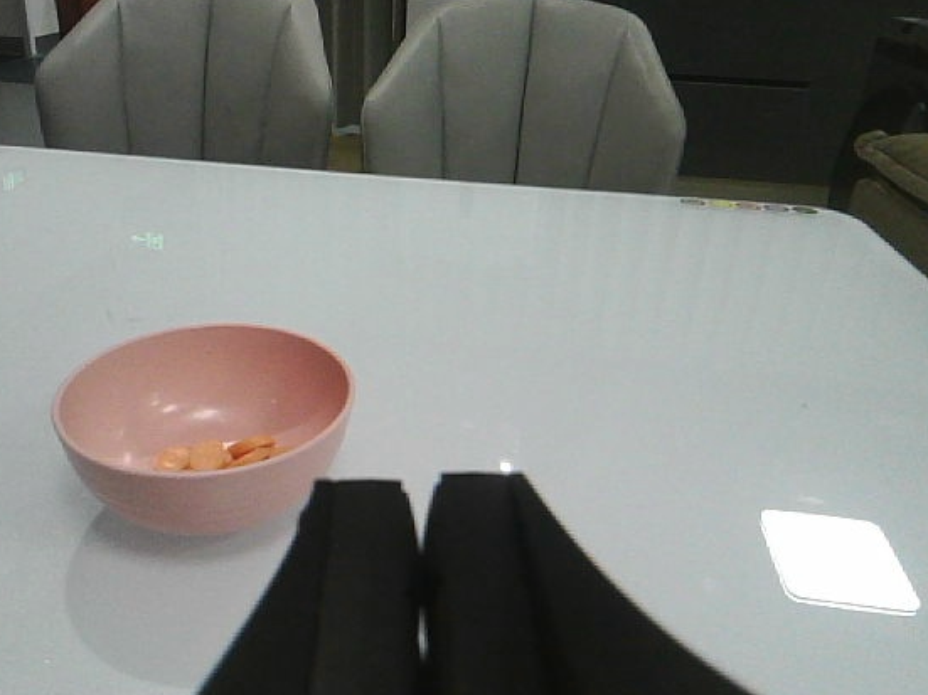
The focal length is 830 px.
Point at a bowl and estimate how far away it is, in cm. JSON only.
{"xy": [206, 424], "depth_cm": 43.0}
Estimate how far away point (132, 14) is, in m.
1.380
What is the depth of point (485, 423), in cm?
47.5
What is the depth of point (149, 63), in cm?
139.4
